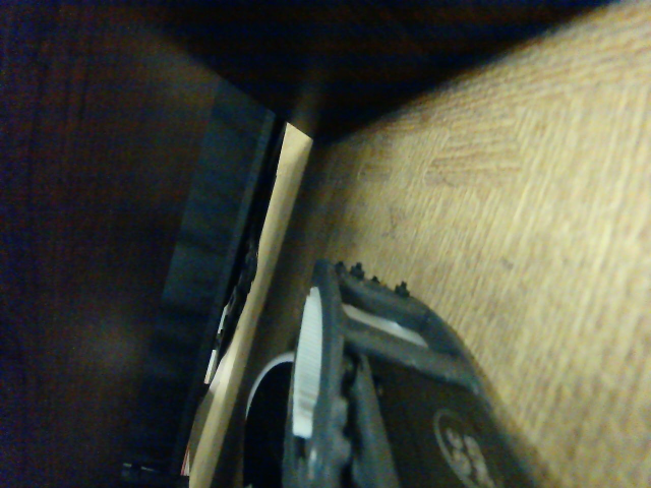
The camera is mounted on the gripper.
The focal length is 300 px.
1. For the point at x=308, y=203 and the point at x=519, y=69, which is farther from the camera?
(a) the point at x=519, y=69
(b) the point at x=308, y=203
b
2. Between the point at x=469, y=22 and the wood-pattern floor at pixel x=528, y=202, which is at greater depth?
(a) the point at x=469, y=22
(b) the wood-pattern floor at pixel x=528, y=202
a
3. Distance of the point at x=527, y=147 from the lens?
(a) 2.6 inches
(b) 14.0 inches
(c) 4.6 inches
(d) 8.0 inches
a
4. Report the depth value at the point at x=218, y=181.
(a) 54.8 inches
(b) 38.2 inches
(c) 26.6 inches
(d) 18.6 inches
d
5. Tell me the distance between the camera and the point at x=637, y=243.
(a) 6.7 inches
(b) 3.4 inches
(c) 13.1 inches
(d) 1.7 inches
d
6. From the camera, how far is the point at x=449, y=280?
(a) 3.0 inches
(b) 1.9 inches
a
7. I need the actual distance from the point at x=527, y=147 to the point at x=637, y=243, not the on-screen one.
(a) 1.2 inches
(b) 5.2 inches
(c) 11.0 inches
(d) 2.5 inches
a
